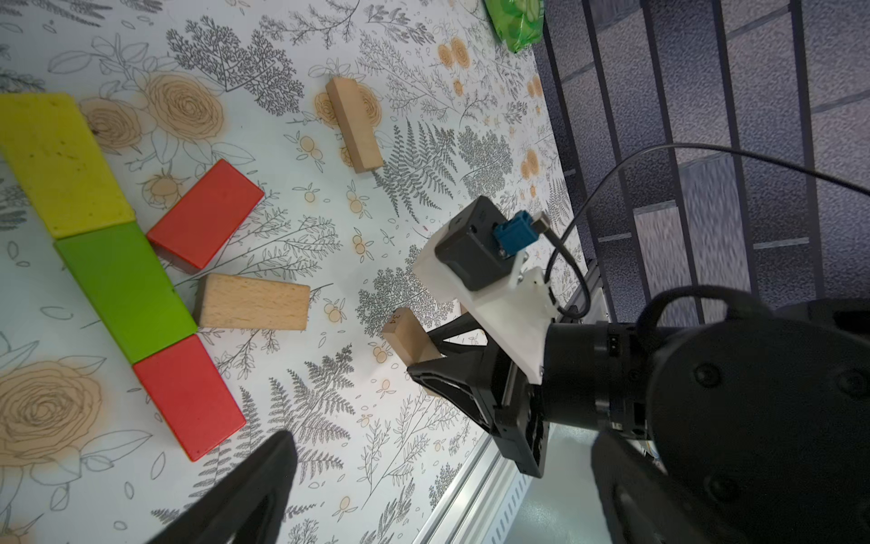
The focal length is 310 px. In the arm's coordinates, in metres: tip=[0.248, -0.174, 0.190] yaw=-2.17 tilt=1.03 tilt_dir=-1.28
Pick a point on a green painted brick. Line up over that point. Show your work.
Green painted brick: at (110, 259)
Where the gripper would land: (261, 395)
Error right in the image ≈ -0.084 m
Error up in the image ≈ 0.066 m
Image right, in the arm's axes = (cos(yaw), sin(yaw)) = (cos(-2.17), sin(-2.17)) = (-0.564, -0.826)
Image up, in the arm's axes = (-sin(yaw), cos(yaw)) = (0.826, -0.564)
Move = error right × image right + error up × image up = -0.084 × (-0.564, -0.826) + 0.066 × (0.826, -0.564) = (0.102, 0.032) m
Goal = tip + move = (0.248, -0.174) + (0.102, 0.032) = (0.350, -0.142) m
Length of the move = √(0.102² + 0.032²) = 0.107 m
Lined up before the move (within 0.02 m)? 0.107 ≥ 0.02, so no
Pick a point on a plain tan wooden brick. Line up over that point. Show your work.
Plain tan wooden brick: at (237, 303)
Where the gripper would land: (261, 395)
Error right in the image ≈ -0.029 m
Error up in the image ≈ 0.053 m
Image right, in the arm's axes = (cos(yaw), sin(yaw)) = (cos(-2.17), sin(-2.17)) = (-0.564, -0.826)
Image up, in the arm's axes = (-sin(yaw), cos(yaw)) = (0.826, -0.564)
Move = error right × image right + error up × image up = -0.029 × (-0.564, -0.826) + 0.053 × (0.826, -0.564) = (0.060, -0.006) m
Goal = tip + move = (0.248, -0.174) + (0.060, -0.006) = (0.308, -0.180) m
Length of the move = √(0.060² + (-0.006)²) = 0.060 m
Lined up before the move (within 0.02 m)? 0.060 ≥ 0.02, so no
